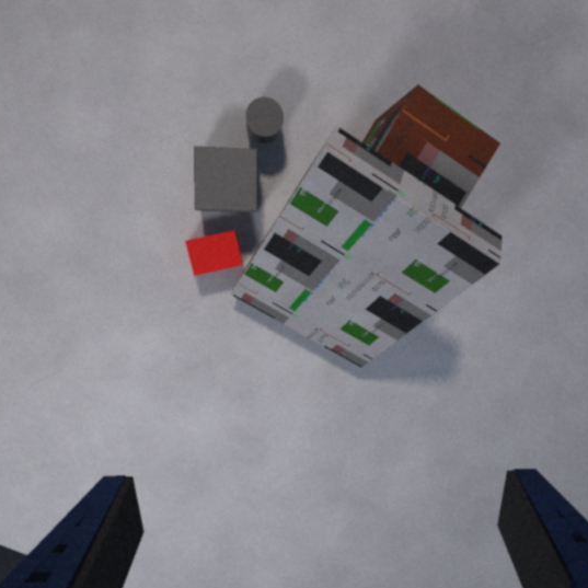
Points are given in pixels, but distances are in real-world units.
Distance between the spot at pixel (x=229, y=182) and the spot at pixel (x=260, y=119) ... 6 centimetres
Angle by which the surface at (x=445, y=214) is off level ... 44°
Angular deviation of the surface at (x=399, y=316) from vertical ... 44°
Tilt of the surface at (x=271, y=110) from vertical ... 90°
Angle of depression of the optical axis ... 81°
